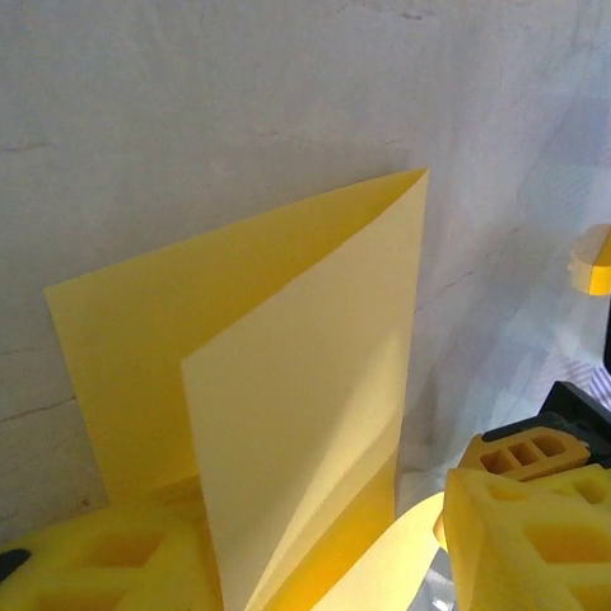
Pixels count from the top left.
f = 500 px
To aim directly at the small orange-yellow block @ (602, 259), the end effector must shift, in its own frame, down.
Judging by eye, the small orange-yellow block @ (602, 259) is 42 cm from the camera.
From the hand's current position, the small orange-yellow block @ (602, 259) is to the right.
